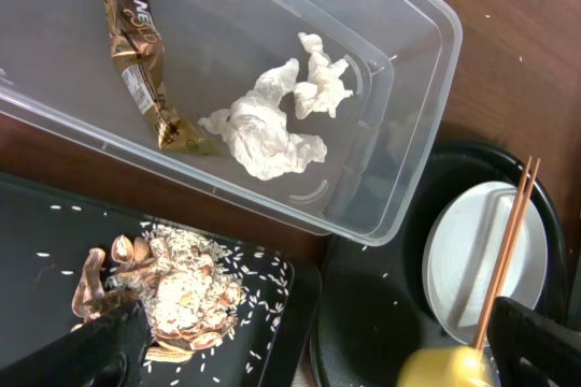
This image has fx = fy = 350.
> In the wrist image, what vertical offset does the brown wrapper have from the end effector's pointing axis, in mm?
Up 54 millimeters.
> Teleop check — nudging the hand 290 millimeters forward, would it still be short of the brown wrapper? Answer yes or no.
No.
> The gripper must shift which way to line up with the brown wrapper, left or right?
Left.
